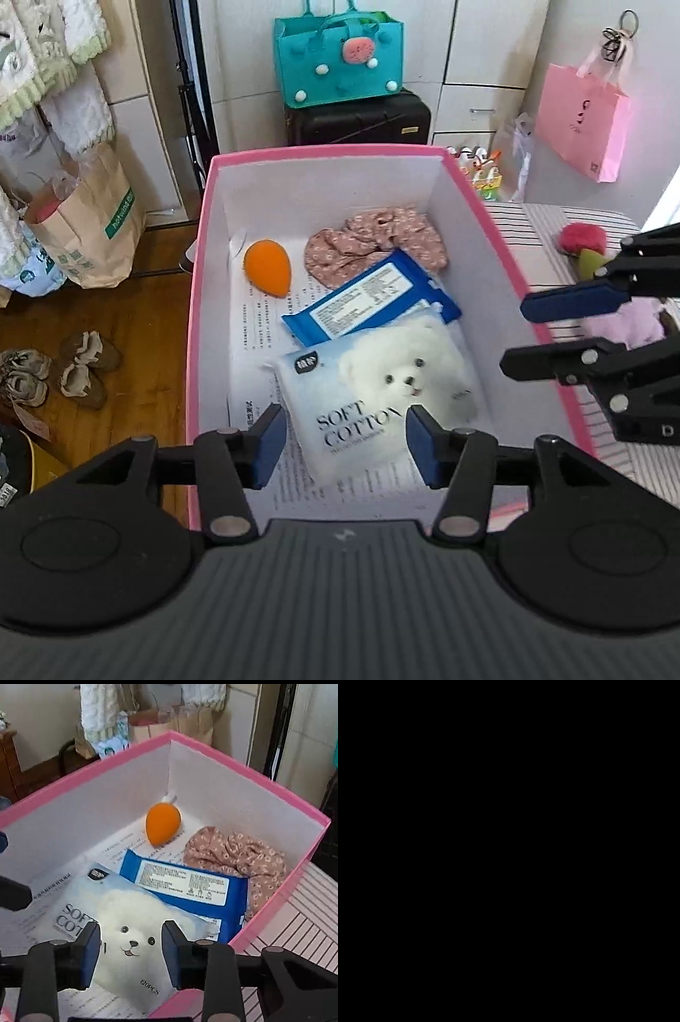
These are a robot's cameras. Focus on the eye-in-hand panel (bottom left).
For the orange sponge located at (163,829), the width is 0.047 meters.
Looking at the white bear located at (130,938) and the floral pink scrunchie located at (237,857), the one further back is the floral pink scrunchie.
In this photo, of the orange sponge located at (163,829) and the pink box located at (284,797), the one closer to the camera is the pink box.
